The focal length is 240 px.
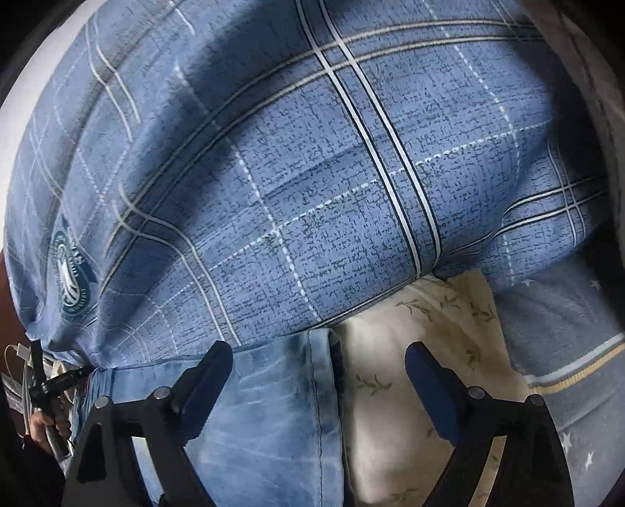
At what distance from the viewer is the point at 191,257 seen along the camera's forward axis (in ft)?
0.528

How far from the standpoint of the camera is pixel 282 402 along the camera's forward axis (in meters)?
0.140

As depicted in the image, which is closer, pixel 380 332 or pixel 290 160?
pixel 290 160

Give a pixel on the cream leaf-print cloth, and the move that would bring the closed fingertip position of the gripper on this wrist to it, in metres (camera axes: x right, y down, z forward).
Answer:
(381,416), offset (0.035, 0.044, -0.014)

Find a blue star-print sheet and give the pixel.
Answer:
(566, 332)

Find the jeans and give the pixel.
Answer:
(274, 421)

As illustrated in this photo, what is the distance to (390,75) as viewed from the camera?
94mm

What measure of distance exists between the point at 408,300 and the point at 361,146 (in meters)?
0.097

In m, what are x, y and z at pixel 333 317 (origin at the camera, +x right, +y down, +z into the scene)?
(0.011, 0.028, 0.158)

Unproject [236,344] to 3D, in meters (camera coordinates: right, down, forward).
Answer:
(-0.063, 0.055, 0.176)

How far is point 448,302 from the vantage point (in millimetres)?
134

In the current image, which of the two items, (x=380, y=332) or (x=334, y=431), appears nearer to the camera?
(x=334, y=431)

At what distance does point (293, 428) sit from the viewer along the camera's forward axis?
0.412 feet

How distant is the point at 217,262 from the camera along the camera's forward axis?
15.8 cm

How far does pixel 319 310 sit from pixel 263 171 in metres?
0.094

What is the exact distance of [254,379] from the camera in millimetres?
159

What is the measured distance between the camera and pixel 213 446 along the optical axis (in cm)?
15.2

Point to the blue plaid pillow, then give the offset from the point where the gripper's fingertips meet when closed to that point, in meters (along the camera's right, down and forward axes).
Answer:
[313,176], offset (-0.003, -0.092, -0.003)

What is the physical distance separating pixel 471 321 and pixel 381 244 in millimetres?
73

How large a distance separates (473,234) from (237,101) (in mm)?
162

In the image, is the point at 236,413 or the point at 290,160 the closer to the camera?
the point at 290,160
